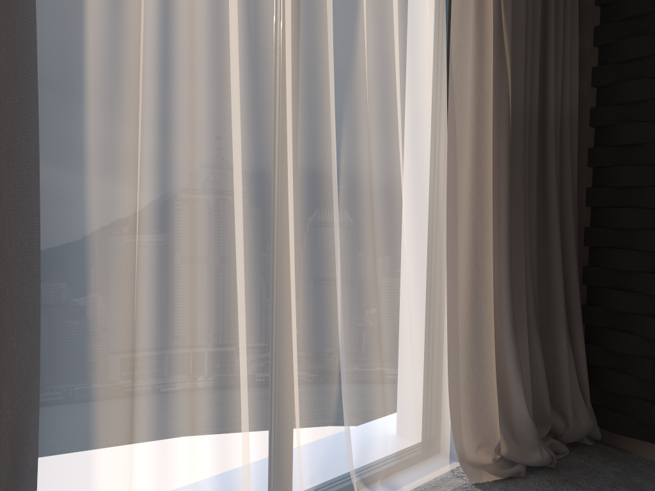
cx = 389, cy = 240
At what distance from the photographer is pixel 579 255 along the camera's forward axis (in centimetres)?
298

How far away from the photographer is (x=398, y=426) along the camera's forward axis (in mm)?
2201

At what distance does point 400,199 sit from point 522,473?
53.1 inches

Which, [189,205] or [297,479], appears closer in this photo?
[189,205]

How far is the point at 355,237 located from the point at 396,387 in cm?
63

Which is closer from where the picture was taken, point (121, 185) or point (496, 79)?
point (121, 185)

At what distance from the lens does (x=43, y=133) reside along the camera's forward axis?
49.6 inches

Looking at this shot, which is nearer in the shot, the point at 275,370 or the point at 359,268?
the point at 275,370

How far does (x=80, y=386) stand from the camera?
53.1 inches

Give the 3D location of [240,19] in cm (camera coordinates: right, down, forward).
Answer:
(-43, -65, 165)

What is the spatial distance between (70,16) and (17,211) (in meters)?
0.47

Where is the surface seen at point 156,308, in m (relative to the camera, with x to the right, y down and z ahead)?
(-0.62, 0.18, 1.51)

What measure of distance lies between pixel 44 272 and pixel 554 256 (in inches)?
82.3

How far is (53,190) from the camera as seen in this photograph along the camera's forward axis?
50.6 inches

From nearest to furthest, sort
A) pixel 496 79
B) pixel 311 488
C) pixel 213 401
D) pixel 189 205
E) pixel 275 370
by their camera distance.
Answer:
1. pixel 189 205
2. pixel 213 401
3. pixel 275 370
4. pixel 311 488
5. pixel 496 79

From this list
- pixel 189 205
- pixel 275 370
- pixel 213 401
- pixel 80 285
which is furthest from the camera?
pixel 275 370

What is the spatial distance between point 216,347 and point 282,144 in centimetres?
62

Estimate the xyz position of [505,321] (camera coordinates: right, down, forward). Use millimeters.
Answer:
(496, 351, 2404)

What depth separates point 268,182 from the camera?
65.5 inches

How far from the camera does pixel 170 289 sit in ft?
4.88

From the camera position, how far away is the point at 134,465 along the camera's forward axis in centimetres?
150

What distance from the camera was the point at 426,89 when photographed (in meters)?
2.14

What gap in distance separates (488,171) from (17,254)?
1707mm
